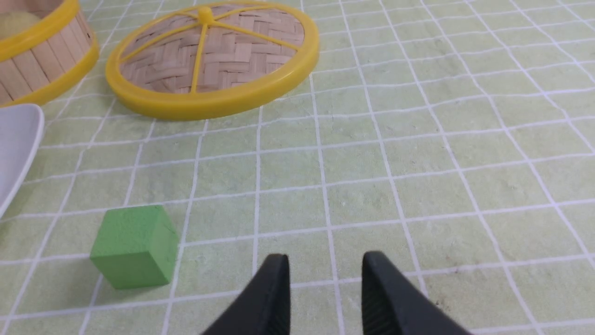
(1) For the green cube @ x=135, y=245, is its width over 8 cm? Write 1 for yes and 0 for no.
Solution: 0
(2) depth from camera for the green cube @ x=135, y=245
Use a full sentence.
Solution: The z-distance from the camera to the green cube @ x=135, y=245 is 23.5 cm.
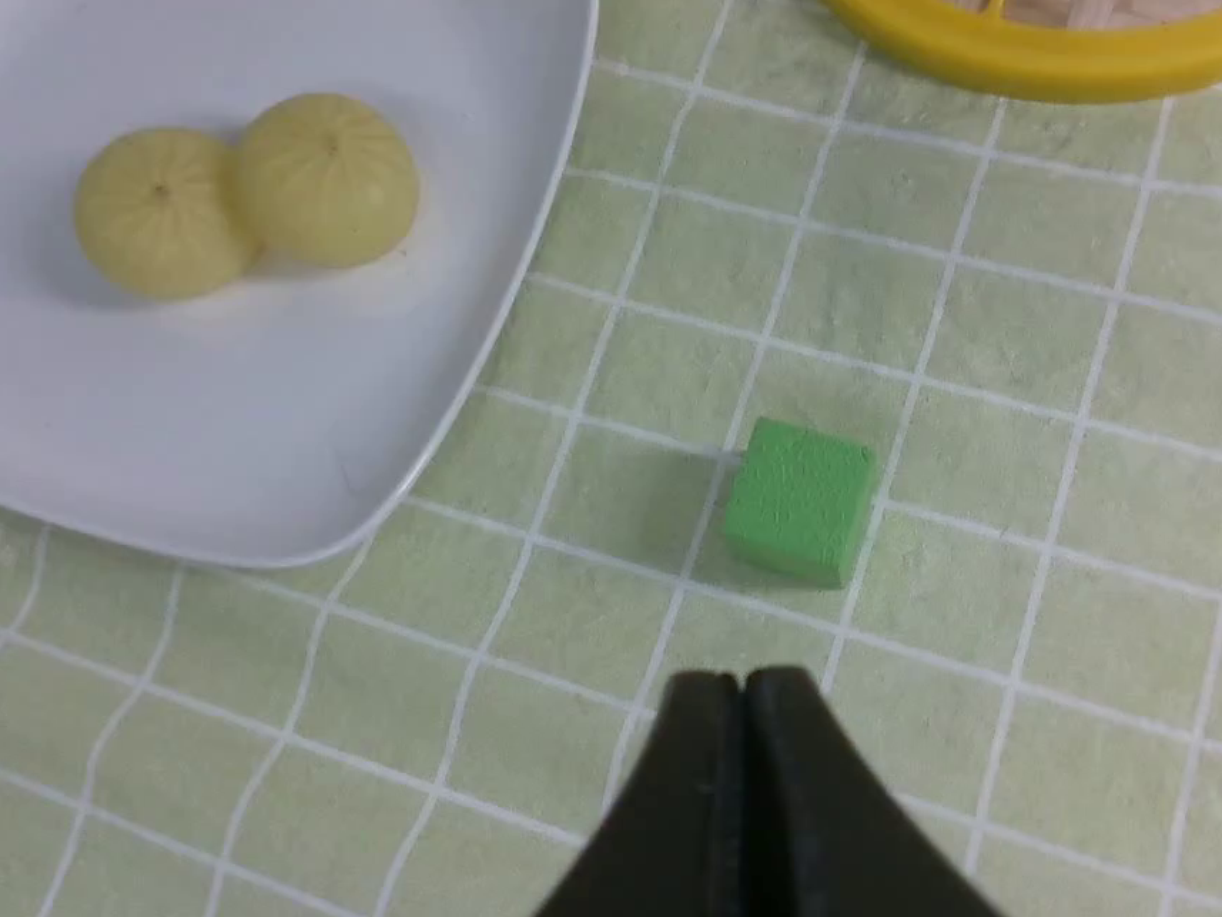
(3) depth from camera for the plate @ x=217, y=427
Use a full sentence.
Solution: The z-distance from the camera to the plate @ x=217, y=427 is 41.4 cm.
